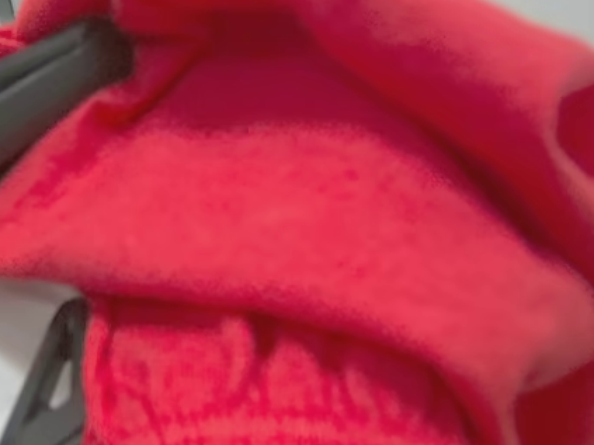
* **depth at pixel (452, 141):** 0.085 m
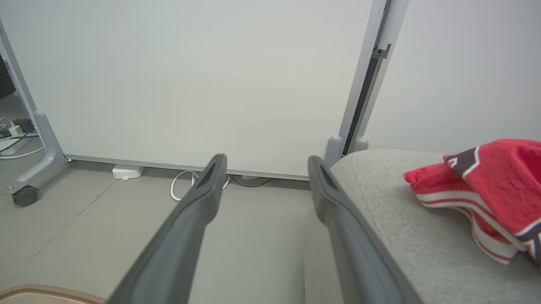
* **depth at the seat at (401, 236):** 0.204 m
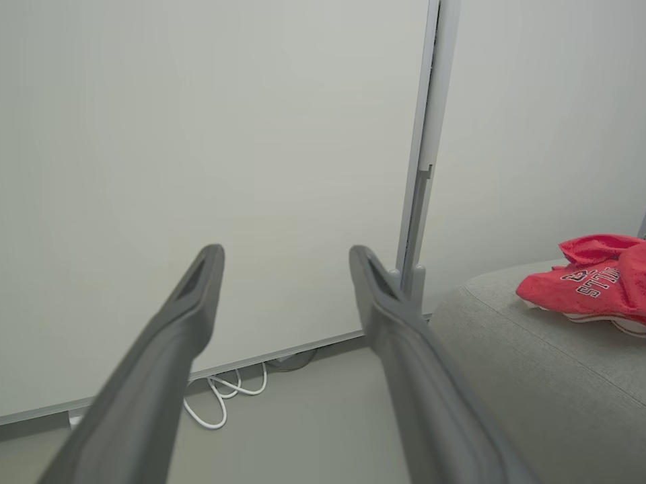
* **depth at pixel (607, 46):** 0.895 m
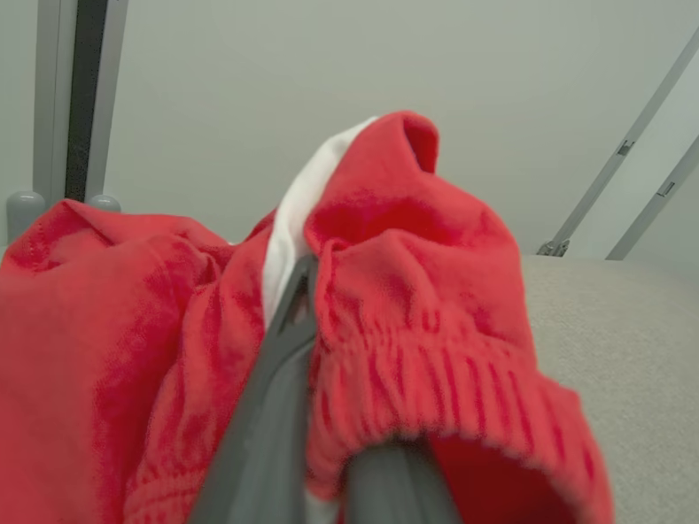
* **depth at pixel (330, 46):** 0.541 m
